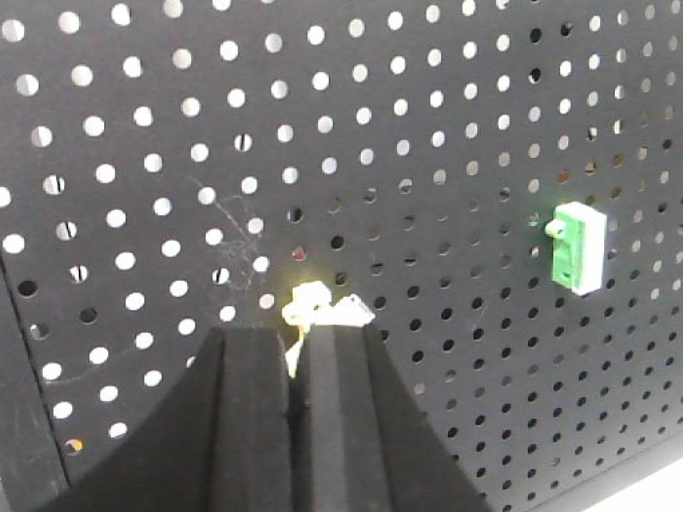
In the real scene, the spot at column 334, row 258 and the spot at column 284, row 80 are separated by 0.072 meters, point to point.
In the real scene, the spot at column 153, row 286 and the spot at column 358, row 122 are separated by 0.095 meters, point to point.
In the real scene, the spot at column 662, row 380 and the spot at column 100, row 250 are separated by 0.312 meters, point to point.
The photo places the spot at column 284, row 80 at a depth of 0.223 meters.
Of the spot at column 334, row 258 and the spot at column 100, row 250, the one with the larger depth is the spot at column 334, row 258.
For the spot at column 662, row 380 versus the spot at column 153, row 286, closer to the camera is the spot at column 153, row 286.
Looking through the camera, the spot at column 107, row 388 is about 0.236 meters away.
